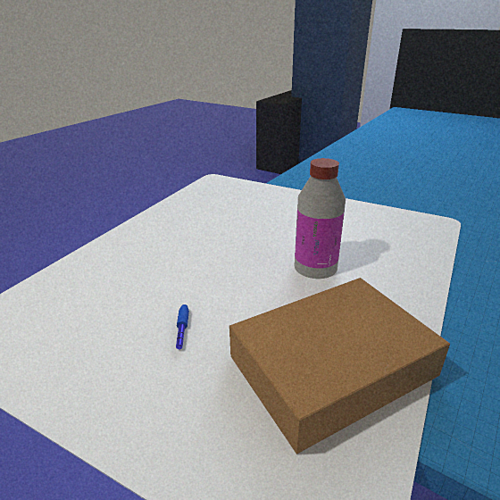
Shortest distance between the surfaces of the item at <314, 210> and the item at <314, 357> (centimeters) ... 5.8
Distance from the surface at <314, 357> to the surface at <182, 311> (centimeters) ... 15.3
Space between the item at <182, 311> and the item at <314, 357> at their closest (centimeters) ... 4.6
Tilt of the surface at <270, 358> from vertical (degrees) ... 90
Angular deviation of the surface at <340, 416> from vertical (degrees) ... 0
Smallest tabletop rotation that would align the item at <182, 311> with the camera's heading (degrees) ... 3
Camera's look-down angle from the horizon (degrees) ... 31
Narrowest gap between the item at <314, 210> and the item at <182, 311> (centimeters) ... 14.1
